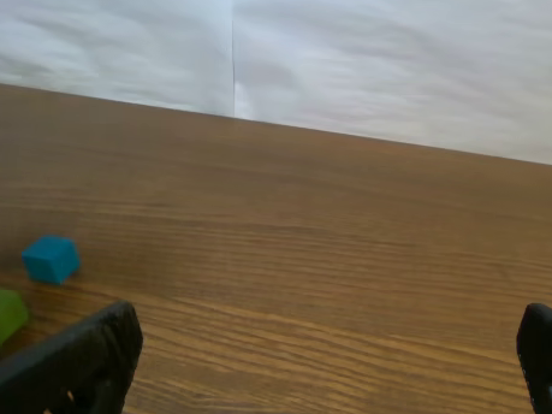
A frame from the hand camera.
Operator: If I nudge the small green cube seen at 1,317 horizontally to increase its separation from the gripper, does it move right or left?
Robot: left
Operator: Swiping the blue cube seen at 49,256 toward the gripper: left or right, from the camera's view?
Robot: right
